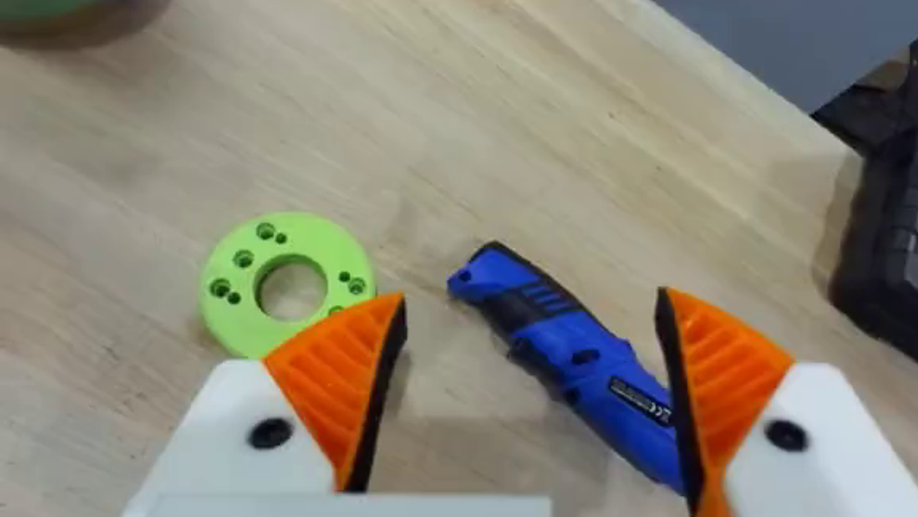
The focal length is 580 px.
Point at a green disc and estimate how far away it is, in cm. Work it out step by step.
Position in the image: (288, 237)
Endpoints: (204, 316), (352, 236)
Span in the image = √((352 − 204)² + (316 − 236)²) = 168 px
Real span ≈ 8.6 cm
Distance from the camera = focal length × real span / span in the image = 580 × 8.6 / 168 = 29.7 cm
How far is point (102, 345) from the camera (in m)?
0.298
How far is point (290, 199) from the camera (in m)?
0.347
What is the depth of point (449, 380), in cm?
34.9
